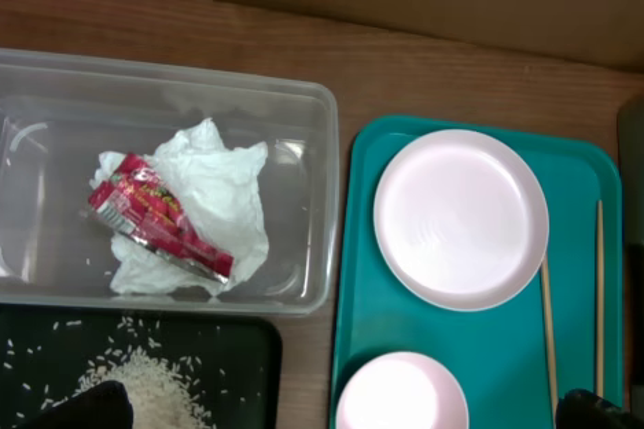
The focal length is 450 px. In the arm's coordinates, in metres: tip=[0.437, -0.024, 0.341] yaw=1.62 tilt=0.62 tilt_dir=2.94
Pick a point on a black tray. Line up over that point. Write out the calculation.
Black tray: at (236, 343)
Going straight down, the gripper lands at: (282, 334)
Gap right in the image ≈ -0.043 m
Gap up in the image ≈ -0.008 m
Image right, in the arm's axes = (cos(yaw), sin(yaw)) = (cos(1.62), sin(1.62)) = (-0.049, 0.999)
Image up, in the arm's axes = (-sin(yaw), cos(yaw)) = (-0.999, -0.049)
Move = gap right × image right + gap up × image up = -0.043 × (-0.049, 0.999) + (-0.008) × (-0.999, -0.049) = (0.010, -0.043) m
New position = tip + move = (0.437, -0.024) + (0.010, -0.043) = (0.447, -0.067) m
Length of the move = √(0.010² + (-0.043)²) = 0.044 m
Lined up already (within 0.02 m)? 0.044 ≥ 0.02, so no
